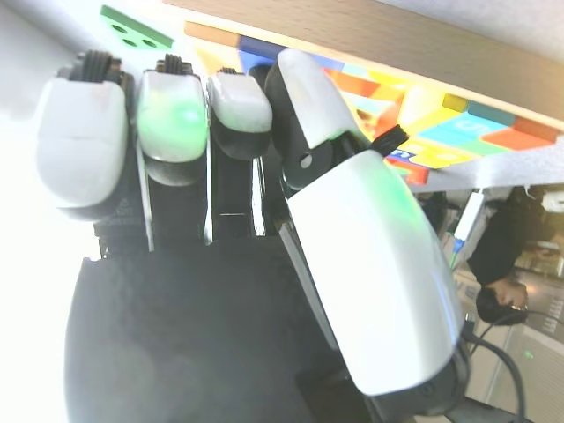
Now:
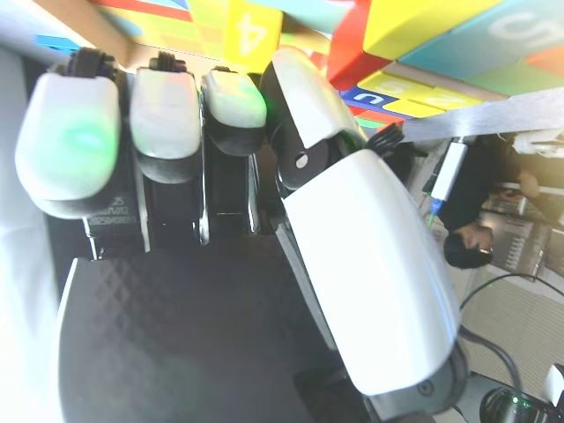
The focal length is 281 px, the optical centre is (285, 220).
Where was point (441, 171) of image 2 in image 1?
[463, 215]
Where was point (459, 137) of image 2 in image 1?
[479, 189]
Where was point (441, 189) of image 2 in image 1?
[463, 230]
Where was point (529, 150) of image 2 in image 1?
[556, 208]
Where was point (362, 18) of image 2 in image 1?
[397, 110]
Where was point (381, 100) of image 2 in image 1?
[408, 155]
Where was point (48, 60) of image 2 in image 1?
hidden
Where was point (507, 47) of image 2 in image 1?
[467, 132]
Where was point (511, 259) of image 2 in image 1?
[549, 322]
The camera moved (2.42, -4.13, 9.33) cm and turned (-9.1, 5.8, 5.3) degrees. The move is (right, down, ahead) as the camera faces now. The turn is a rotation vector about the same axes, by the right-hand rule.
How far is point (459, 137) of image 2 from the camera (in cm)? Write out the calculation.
Same point in image 1: (479, 189)
Lens distortion: too large to triangulate
Depth by eye ≈ 41.8 cm
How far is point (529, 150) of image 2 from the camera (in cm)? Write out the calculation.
Same point in image 1: (556, 208)
Lens distortion: too large to triangulate
Depth by eye ≈ 78.8 cm
